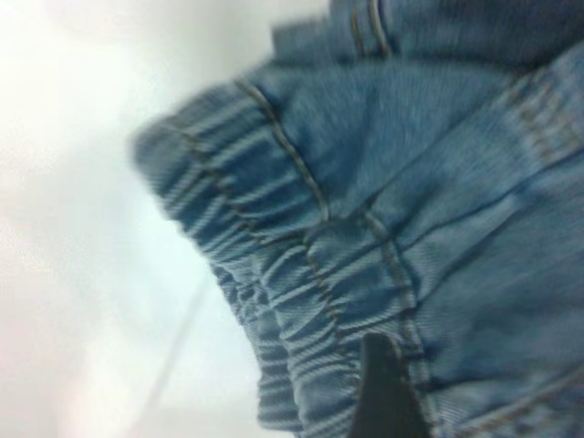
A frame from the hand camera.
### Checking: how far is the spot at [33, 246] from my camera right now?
Looks like 11.7 in.

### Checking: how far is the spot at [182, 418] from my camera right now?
Looks like 12.1 in.

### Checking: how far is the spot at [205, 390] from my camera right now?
Looks like 11.7 in.

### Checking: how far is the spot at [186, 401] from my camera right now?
Looks like 11.9 in.

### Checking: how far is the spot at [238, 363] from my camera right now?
Looks like 11.2 in.

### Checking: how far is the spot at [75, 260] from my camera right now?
Looks like 11.5 in.

